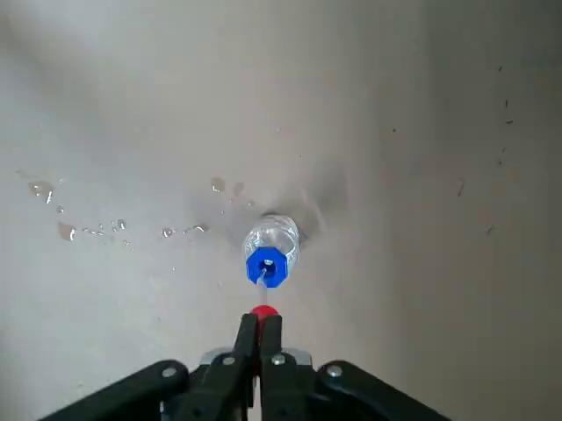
You're looking through the wrist camera. How would you move to aim straight at the red dropper at pixel (262, 310)? A rough figure will do.
=> Left by 0.00 m, up by 0.01 m
I want to know how far the red dropper at pixel (262, 310) is from the camera. A rough figure will do.
=> 0.15 m
